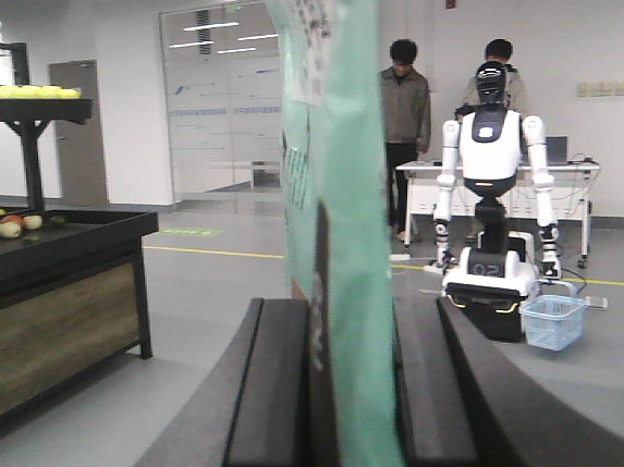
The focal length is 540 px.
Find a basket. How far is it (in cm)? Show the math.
Pixel: (552, 317)
Opposite edges: (526, 336), (582, 299)
Span in the image = sqrt((582 - 526)^2 + (336 - 299)^2) = 67 px
Physical span ≈ 34.1 cm
Depth = focal length * physical span / span in the image = 540 * 34.1 / 67 = 274.8 cm
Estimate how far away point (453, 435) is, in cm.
7.4
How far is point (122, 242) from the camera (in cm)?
247.8
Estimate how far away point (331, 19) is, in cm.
8.0
